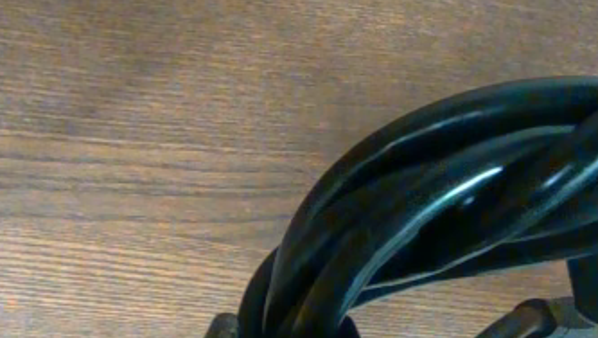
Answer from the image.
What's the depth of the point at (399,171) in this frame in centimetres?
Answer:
9.1 cm
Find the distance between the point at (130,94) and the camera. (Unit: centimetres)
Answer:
21.8 cm
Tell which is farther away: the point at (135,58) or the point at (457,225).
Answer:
the point at (135,58)
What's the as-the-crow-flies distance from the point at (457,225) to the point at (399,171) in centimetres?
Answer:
1.2 cm
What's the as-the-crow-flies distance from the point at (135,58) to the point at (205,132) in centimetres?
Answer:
3.8 cm
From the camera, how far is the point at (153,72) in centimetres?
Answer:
21.9 cm
